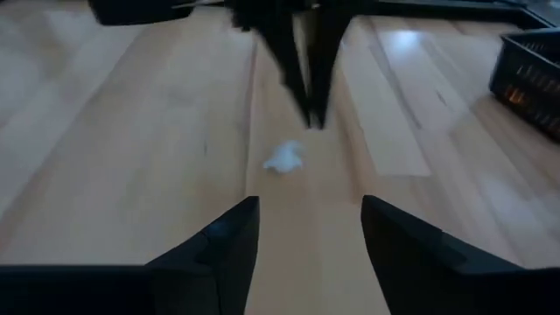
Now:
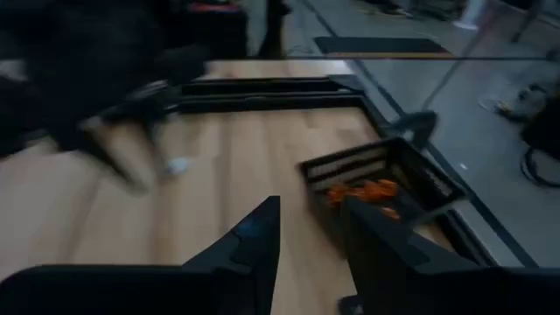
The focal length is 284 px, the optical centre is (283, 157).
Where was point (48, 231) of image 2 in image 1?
[222, 82]
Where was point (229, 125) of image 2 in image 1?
[375, 25]
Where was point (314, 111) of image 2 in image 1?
[464, 23]
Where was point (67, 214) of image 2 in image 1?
[237, 72]
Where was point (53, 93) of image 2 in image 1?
moved
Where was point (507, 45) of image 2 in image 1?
out of view
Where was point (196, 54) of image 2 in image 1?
moved
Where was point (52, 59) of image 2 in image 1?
moved
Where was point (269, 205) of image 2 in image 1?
on the gripper
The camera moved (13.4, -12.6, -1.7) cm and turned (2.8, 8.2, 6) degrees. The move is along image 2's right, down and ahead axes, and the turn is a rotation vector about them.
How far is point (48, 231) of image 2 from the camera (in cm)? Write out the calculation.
Match in image 1: (222, 82)
Lens distortion: small
Without the rotation = (222, 82) rotated by (-2.8, -8.2, -6) degrees = (172, 103)
Disparity in y = 103 − 231 = -128 px
Pixels from centre = 103 − 157 = -54 px
Depth = (focal length × move down − pixels from centre × move ahead) / disparity = (284 × (-12.6) − (-54) × (-1.7)) / (-128) = (-3578.4 − 91.8) / (-128) = -3670.2 / (-128) = 28.7 cm
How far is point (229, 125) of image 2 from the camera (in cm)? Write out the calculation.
Match in image 1: (375, 25)
Lens distortion: small
Without the rotation = (375, 25) rotated by (-2.8, -8.2, -6) degrees = (318, 39)
Disparity in x = 318 − 229 = 89 px
Pixels from centre = 318 − 283 = 35 px
Depth = (focal length × move right − pixels from centre × move ahead) / disparity = (284 × 13.4 − 35 × (-1.7)) / 89 = (3805.6 − (-59.5)) / 89 = 3865.1 / 89 = 43.4 cm
